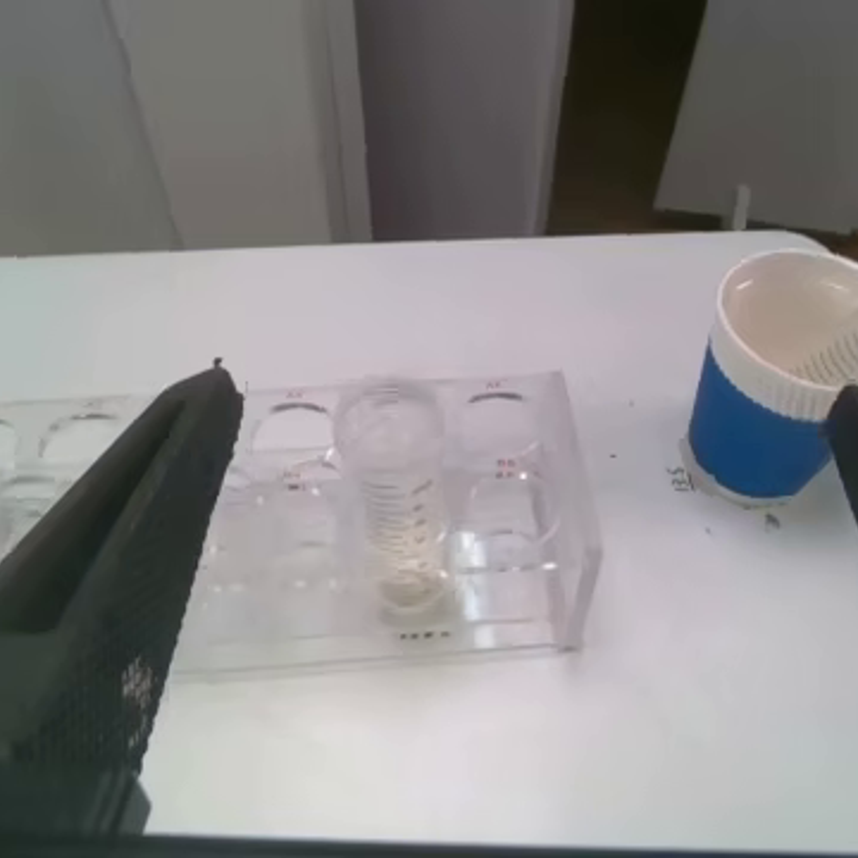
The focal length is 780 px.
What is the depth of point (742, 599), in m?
0.312
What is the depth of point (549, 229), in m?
1.592
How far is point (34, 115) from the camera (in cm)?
107.2
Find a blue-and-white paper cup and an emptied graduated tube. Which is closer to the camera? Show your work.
Blue-and-white paper cup: at (756, 449), depth ≈ 30.6 cm
Emptied graduated tube: at (387, 430), depth ≈ 21.4 cm
Comparison: 21.4 < 30.6
Closer to the camera: emptied graduated tube
